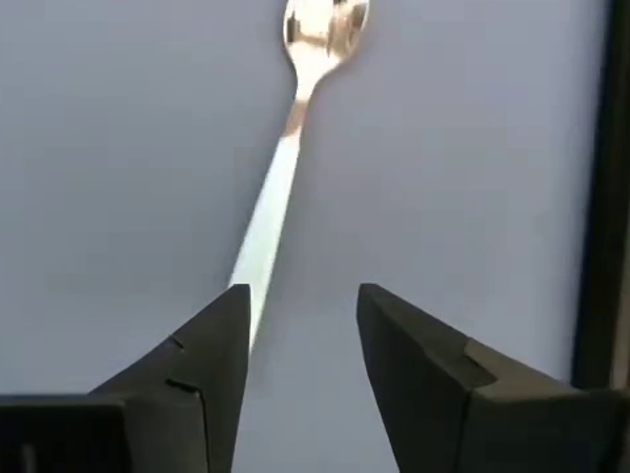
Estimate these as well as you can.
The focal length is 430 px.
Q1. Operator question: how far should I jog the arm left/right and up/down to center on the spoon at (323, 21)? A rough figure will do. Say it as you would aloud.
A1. right by eight millimetres, then up by seventy-five millimetres

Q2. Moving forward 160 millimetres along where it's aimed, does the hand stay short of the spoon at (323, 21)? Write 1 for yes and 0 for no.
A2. 0

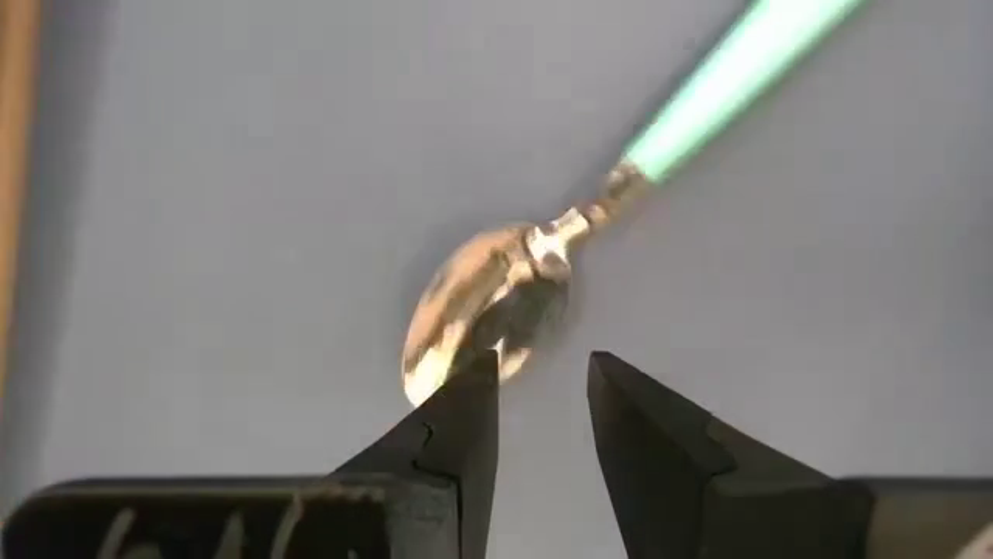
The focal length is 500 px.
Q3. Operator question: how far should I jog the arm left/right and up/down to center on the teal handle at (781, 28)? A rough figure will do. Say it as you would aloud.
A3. right by fifty-nine millimetres, then up by seventy-three millimetres

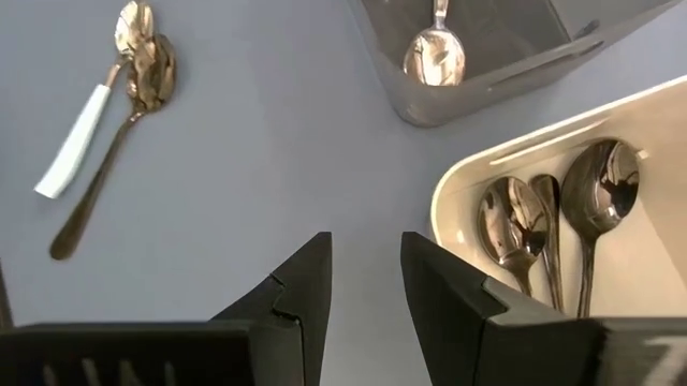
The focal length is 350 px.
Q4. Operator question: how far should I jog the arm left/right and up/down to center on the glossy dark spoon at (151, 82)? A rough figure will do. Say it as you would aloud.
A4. left by one hundred forty-three millimetres, then up by forty-four millimetres

